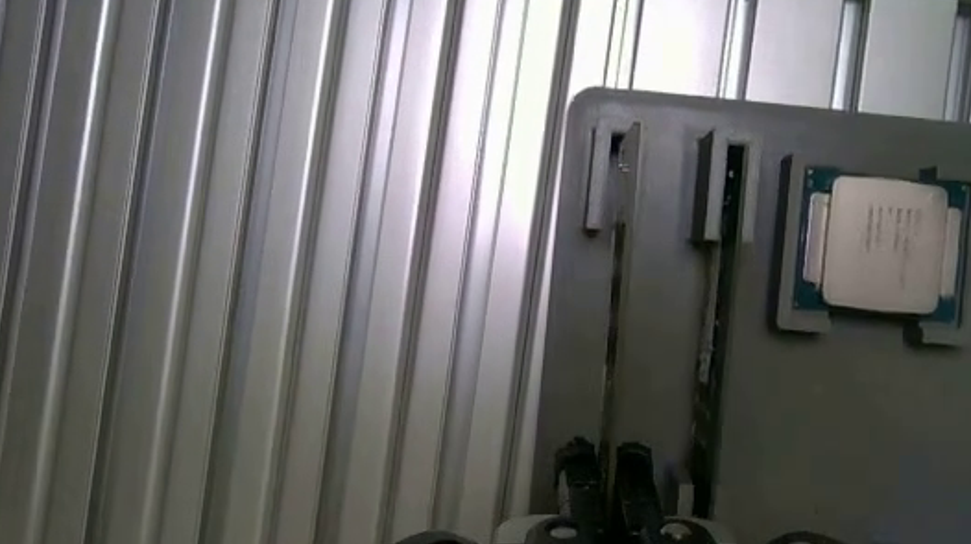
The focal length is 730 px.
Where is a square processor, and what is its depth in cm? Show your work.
Position in the image: (883, 240)
Edges: (800, 236), (962, 251)
Size in pixels = √((962 − 800)² + (251 − 236)²) = 163 px
Actual size ≈ 5.2 cm
Distance from the camera = focal length × actual size / size in pixels = 730 × 5.2 / 163 = 23.3 cm
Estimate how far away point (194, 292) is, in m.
0.252
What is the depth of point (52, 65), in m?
0.254
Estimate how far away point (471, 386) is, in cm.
25.3
